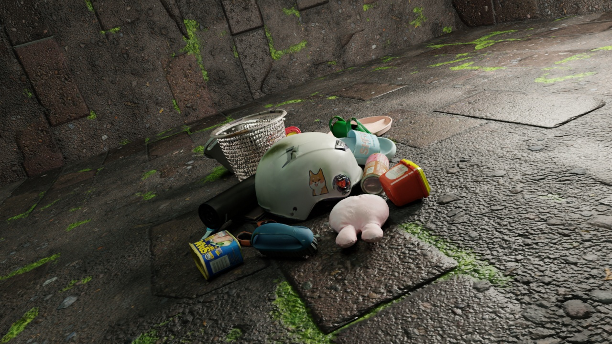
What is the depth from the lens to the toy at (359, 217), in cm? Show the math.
Opposite edges: (329, 216), (388, 216)
Actual size parallel to the image plane ≈ 11.5 cm
Size in pixels = 388 − 329 = 59 px
Focal length ≈ 440 px
Depth = focal length × actual size ÷ size in pixels = 440 × 11.5 ÷ 59 = 85.8 cm
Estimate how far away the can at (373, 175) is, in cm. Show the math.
Opposite edges: (380, 153), (370, 194)
Actual size parallel to the image plane ≈ 10.1 cm
Size in pixels = √((380 − 370)² + (194 − 153)²) = 42 px
Depth = focal length × actual size ÷ size in pixels = 440 × 10.1 ÷ 42 = 105.8 cm
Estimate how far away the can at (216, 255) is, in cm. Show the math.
Opposite edges: (195, 264), (240, 245)
Actual size parallel to the image plane ≈ 9.9 cm
Size in pixels = √((240 − 195)² + (264 − 245)²) = 49 px
Depth = focal length × actual size ÷ size in pixels = 440 × 9.9 ÷ 49 = 88.9 cm
